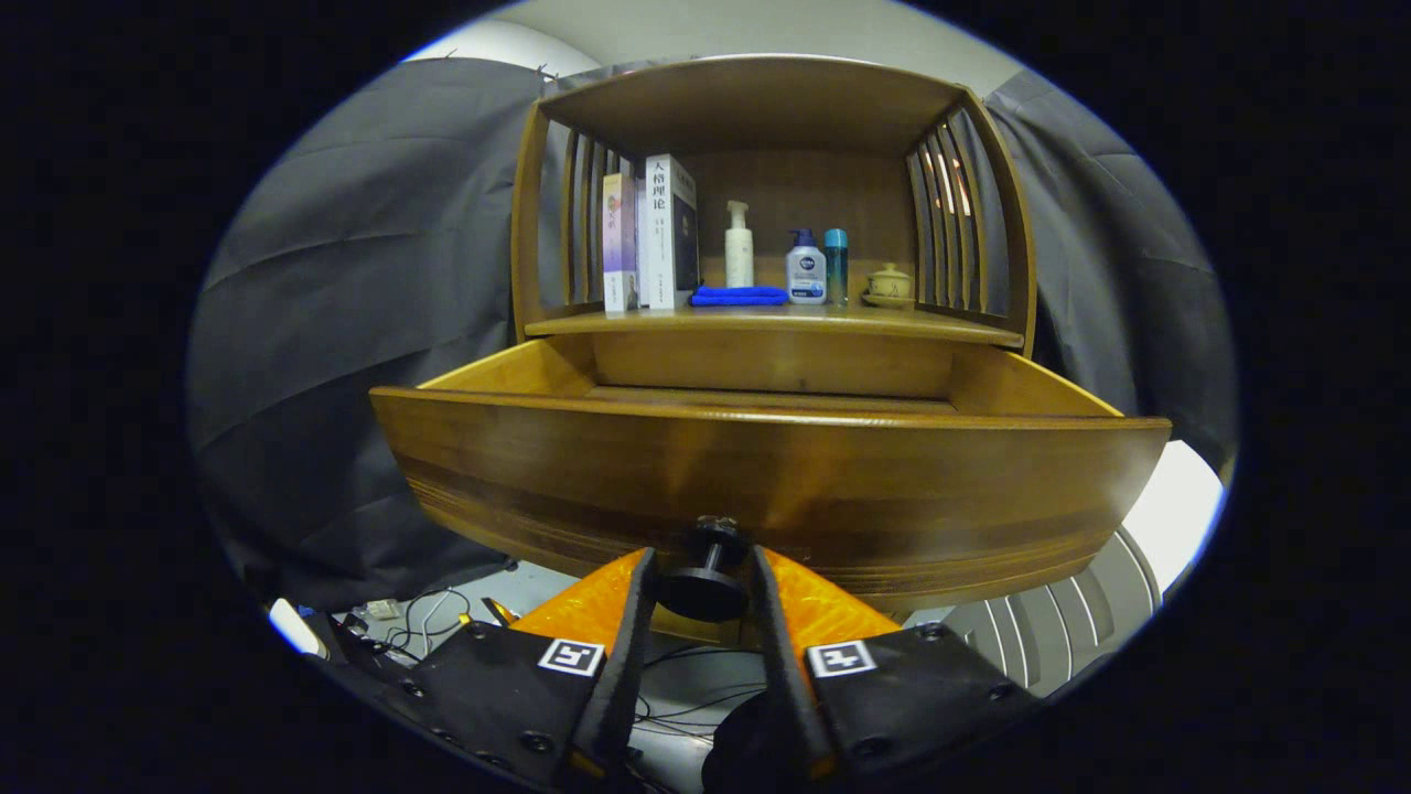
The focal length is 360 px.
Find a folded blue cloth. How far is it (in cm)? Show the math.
Pixel: (740, 296)
Edges: (691, 296), (788, 296)
Size in pixels = 788 − 691 = 97 px
Actual size ≈ 13.8 cm
Depth = focal length × actual size ÷ size in pixels = 360 × 13.8 ÷ 97 = 51.2 cm
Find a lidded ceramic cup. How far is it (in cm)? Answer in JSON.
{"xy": [890, 283], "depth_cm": 48.9}
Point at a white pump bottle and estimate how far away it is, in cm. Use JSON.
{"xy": [740, 248], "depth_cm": 50.9}
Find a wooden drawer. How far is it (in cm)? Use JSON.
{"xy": [771, 475], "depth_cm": 13.5}
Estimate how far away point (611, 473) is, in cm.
15.2
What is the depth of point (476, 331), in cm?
77.5
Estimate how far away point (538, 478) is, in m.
0.165
